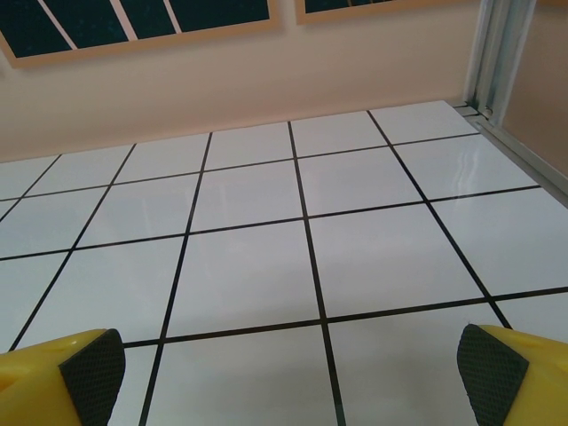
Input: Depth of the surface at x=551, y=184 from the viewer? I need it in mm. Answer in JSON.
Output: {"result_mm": 286}
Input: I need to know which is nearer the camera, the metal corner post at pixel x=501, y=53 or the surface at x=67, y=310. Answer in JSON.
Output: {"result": "surface at x=67, y=310"}
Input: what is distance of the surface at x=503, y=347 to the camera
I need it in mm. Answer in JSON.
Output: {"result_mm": 75}
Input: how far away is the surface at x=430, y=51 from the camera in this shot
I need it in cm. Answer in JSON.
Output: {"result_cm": 44}
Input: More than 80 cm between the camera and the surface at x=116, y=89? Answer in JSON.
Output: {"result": false}
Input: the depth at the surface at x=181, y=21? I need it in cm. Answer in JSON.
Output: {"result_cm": 40}
